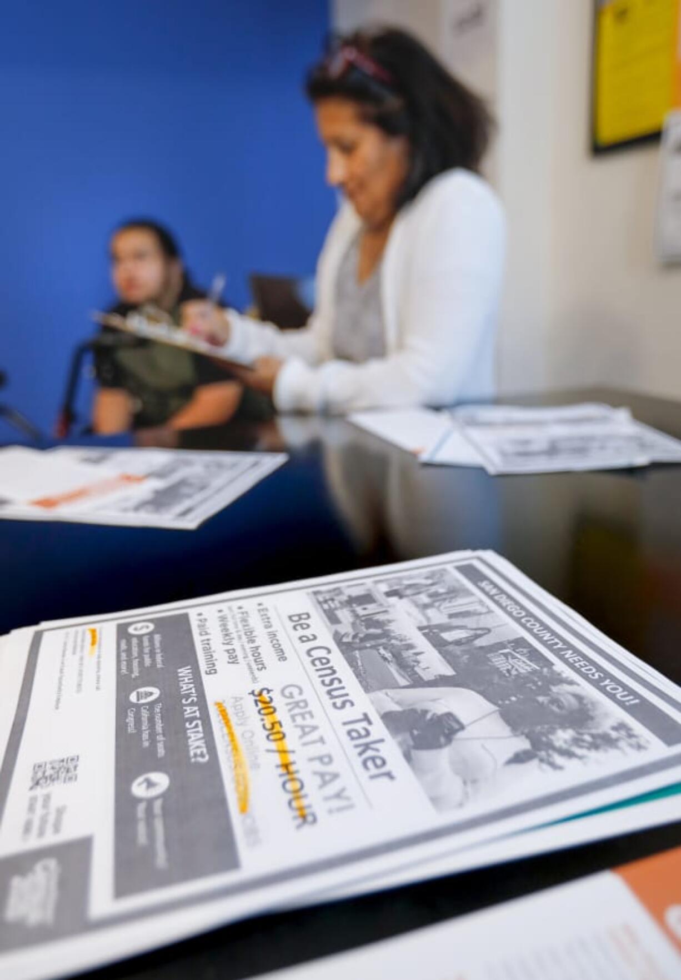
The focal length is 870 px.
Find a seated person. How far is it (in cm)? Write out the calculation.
Position in the image: (390, 243)
Edges: (361, 408), (422, 46)
Apparent span = √((422 − 361)² + (408 − 46)²) = 367 px
Actual span ≈ 48.1 cm
Depth = focal length × actual span / apparent span = 870 × 48.1 / 367 = 114.0 cm
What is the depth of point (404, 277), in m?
1.139
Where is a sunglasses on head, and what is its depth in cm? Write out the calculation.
Position in the image: (356, 61)
Edges: (328, 56), (394, 78)
Apparent span = √((394 − 328)² + (78 − 56)²) = 70 px
Actual span ≈ 9.0 cm
Depth = focal length × actual span / apparent span = 870 × 9.0 / 70 = 111.9 cm
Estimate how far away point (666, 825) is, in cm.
42.2
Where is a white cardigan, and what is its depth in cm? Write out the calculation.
Position in the image: (412, 307)
Edges: (279, 411), (502, 224)
Apparent span = √((502 − 279)² + (411 − 224)²) = 291 px
Actual span ≈ 35.7 cm
Depth = focal length × actual span / apparent span = 870 × 35.7 / 291 = 106.7 cm
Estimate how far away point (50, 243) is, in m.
1.641
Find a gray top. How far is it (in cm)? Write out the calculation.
Position in the image: (357, 311)
Edges: (356, 235), (360, 363)
Apparent span = √((360 − 356)² + (363 − 235)²) = 128 px
Actual span ≈ 18.0 cm
Depth = focal length × actual span / apparent span = 870 × 18.0 / 128 = 122.3 cm
